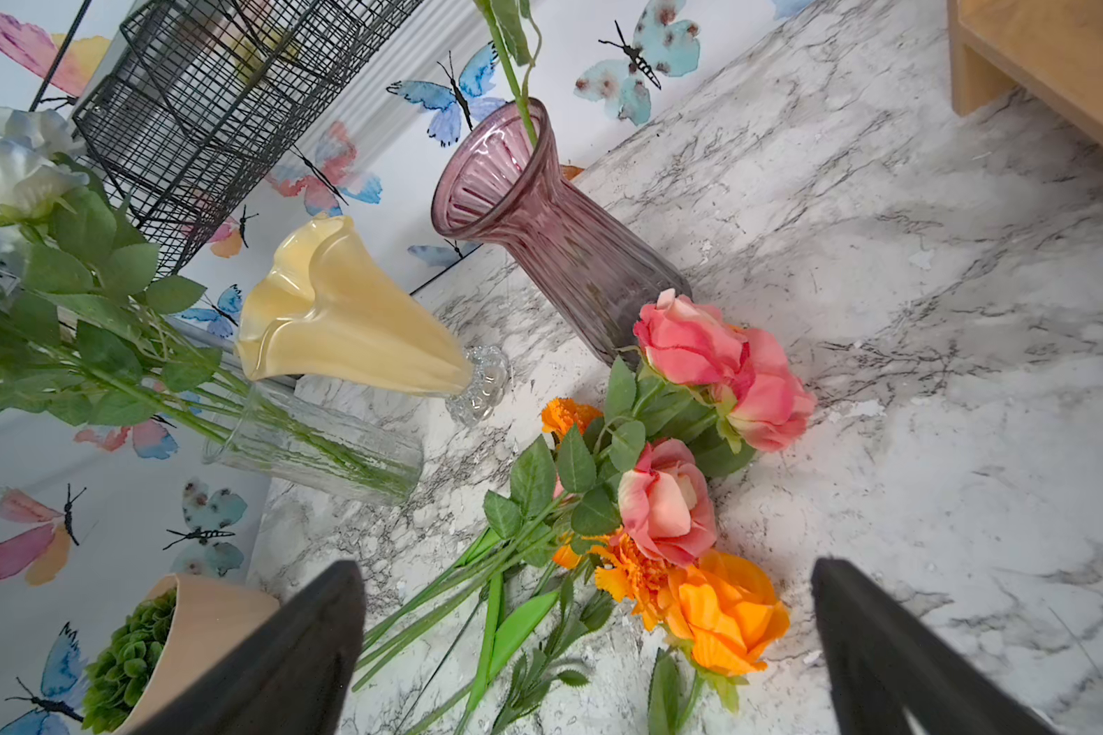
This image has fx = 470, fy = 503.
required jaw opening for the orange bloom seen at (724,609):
0.059 m.
